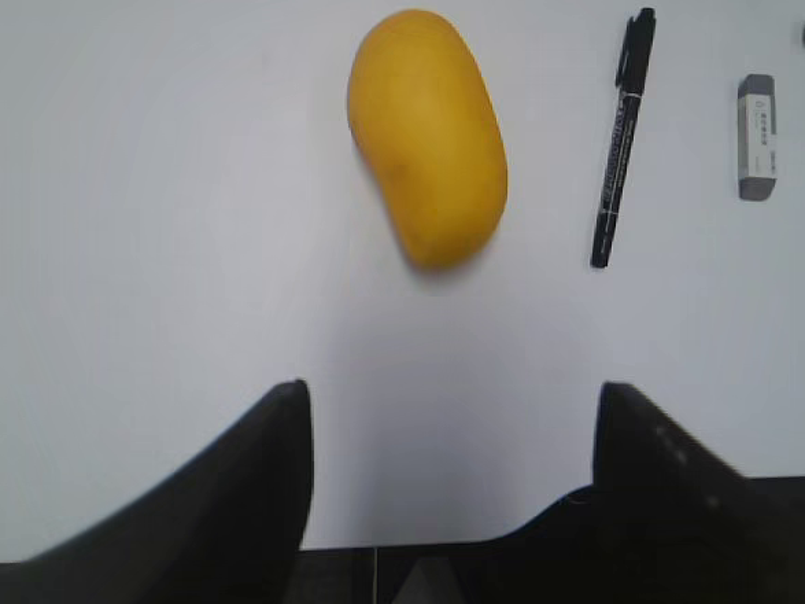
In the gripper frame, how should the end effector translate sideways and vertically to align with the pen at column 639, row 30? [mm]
Right 100 mm / up 55 mm.
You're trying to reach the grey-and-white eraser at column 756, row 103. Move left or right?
Right.
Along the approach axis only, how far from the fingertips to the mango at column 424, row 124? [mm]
184 mm.
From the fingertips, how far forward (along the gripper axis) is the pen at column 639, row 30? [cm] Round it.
27 cm.
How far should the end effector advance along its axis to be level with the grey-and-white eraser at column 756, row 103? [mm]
260 mm.
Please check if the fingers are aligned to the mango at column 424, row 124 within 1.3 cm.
No.
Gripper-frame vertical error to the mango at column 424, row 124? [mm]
Up 23 mm.
